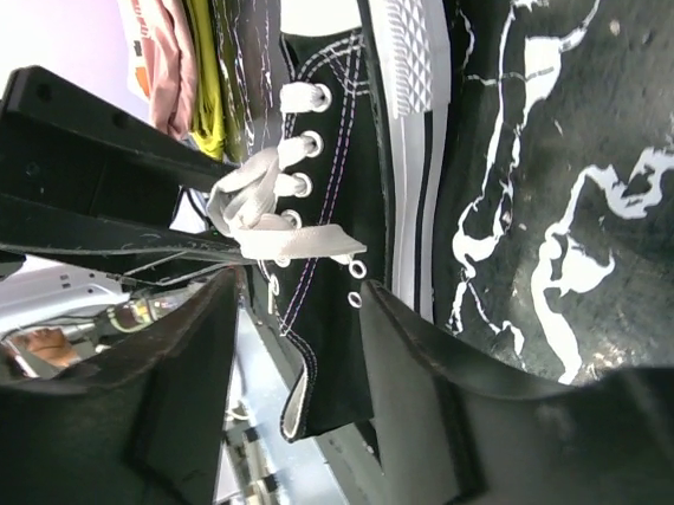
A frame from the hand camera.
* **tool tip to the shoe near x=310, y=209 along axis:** 41 mm
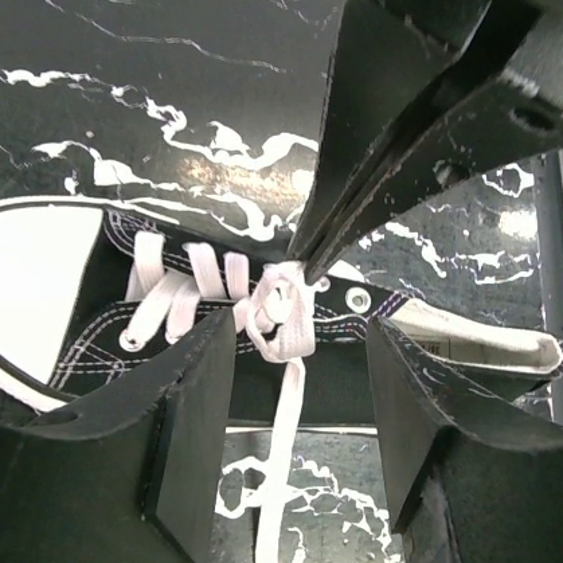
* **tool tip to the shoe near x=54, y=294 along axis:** 32 mm
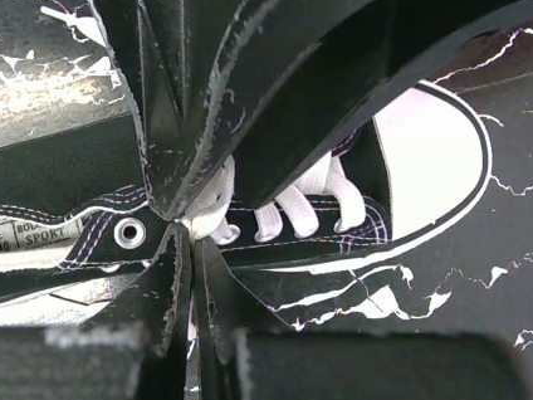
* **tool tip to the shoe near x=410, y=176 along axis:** 45 mm
